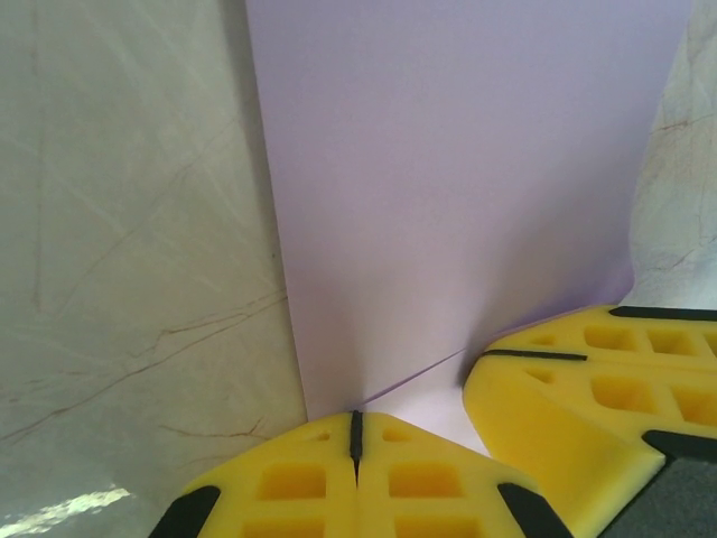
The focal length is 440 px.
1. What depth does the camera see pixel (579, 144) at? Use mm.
95 mm
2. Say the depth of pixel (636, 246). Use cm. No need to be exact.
13 cm
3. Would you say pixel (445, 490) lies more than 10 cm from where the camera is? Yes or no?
No
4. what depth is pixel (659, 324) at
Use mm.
103 mm
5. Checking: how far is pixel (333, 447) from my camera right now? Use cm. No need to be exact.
7 cm
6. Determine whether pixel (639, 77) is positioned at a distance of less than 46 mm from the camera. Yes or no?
No
